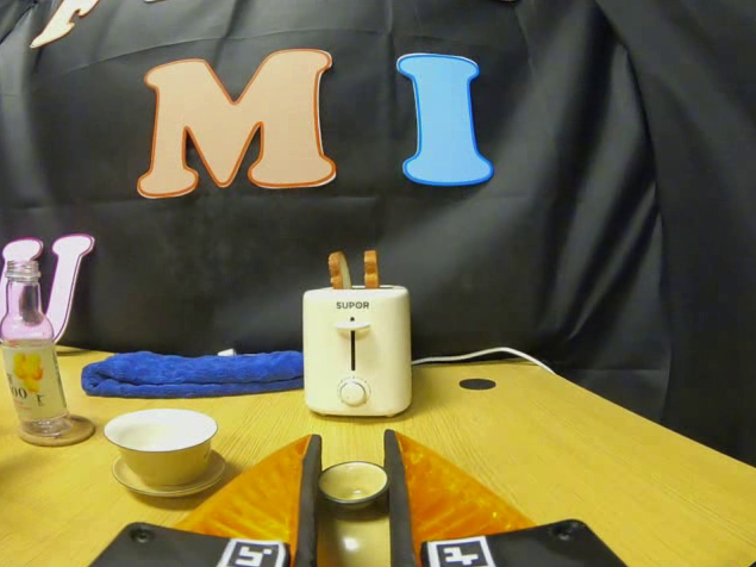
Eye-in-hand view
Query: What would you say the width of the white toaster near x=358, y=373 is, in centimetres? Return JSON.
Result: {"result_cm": 12.5}
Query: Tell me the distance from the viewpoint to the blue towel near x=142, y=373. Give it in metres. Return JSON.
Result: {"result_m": 0.480}
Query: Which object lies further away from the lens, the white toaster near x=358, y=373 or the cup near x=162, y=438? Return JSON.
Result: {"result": "white toaster"}
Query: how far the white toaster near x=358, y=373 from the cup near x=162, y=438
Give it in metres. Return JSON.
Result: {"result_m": 0.232}
